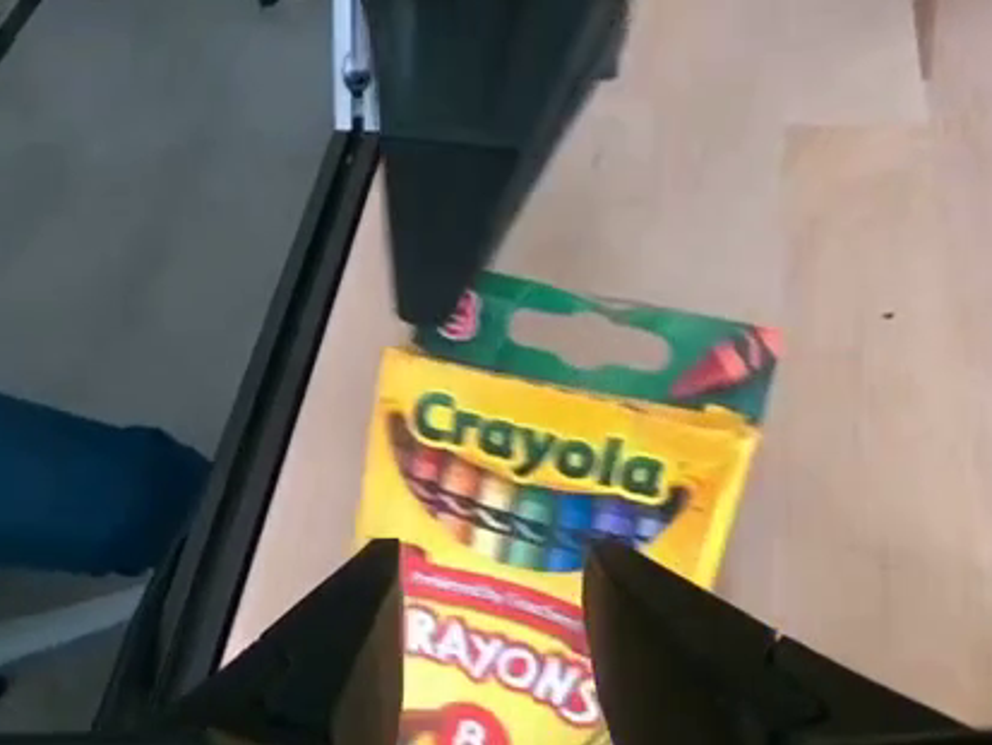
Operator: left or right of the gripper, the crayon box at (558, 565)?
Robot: Right.
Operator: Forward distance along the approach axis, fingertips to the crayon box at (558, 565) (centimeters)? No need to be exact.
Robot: 3 cm.
